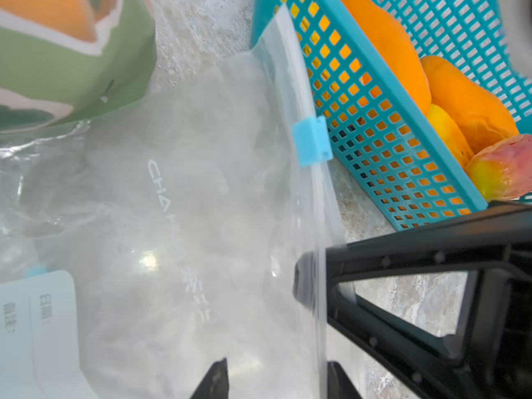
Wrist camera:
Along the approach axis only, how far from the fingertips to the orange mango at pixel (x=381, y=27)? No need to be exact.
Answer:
About 0.24 m
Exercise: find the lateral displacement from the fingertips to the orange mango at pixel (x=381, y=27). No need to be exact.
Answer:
0.10 m to the right
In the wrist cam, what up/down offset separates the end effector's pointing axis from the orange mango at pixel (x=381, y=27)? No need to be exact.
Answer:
0.12 m up
